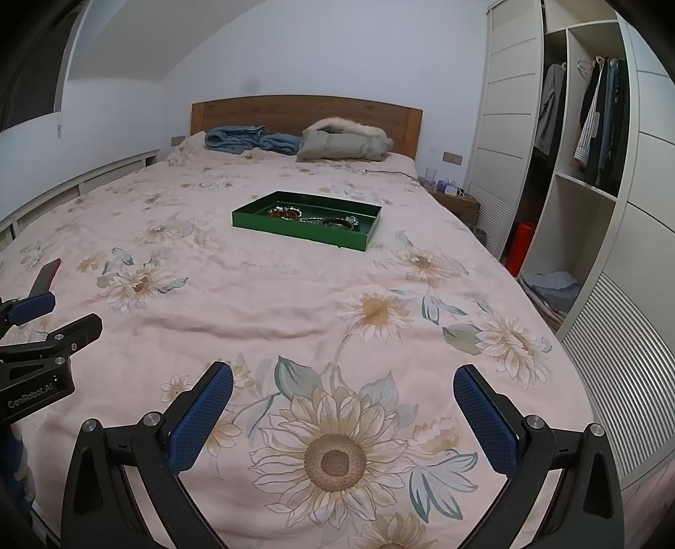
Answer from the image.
[INFO] lens-to-green tray at column 304, row 235 distance: 0.499 m.
[INFO] pixel column 159, row 261 or pixel column 490, row 145 farther away: Pixel column 490, row 145.
[INFO] range to pixel column 173, row 186: 0.835 m.
[INFO] closer to camera (pixel column 552, row 239 vs pixel column 203, row 143): Pixel column 552, row 239.
[INFO] distance pixel column 490, row 145 to the green tray at column 304, row 235: 1.774 m.
[INFO] pixel column 263, row 99 distance from viewpoint: 1.552 m.
[INFO] pixel column 166, row 170 depth value: 1.148 m.
